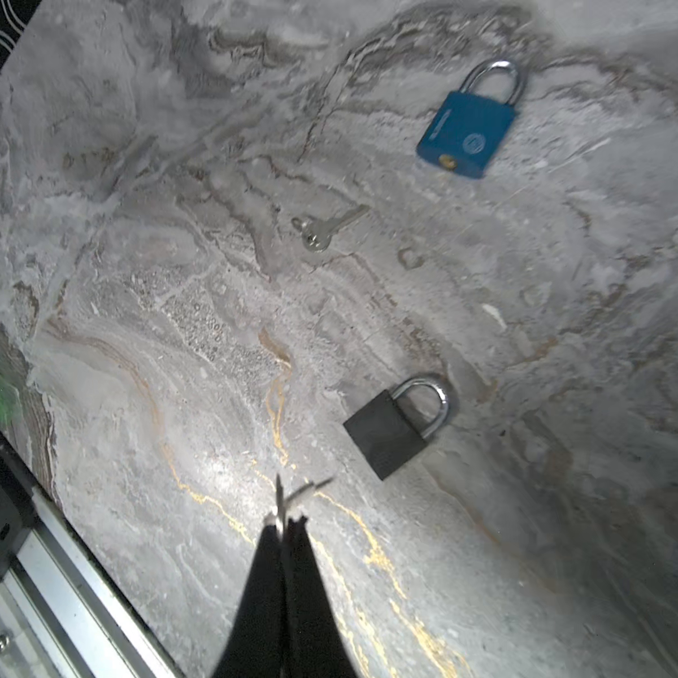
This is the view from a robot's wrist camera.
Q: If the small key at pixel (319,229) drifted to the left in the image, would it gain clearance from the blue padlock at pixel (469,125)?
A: yes
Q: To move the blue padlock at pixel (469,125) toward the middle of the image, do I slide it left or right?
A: left
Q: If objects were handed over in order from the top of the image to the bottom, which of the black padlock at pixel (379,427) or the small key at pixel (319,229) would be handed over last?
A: the black padlock
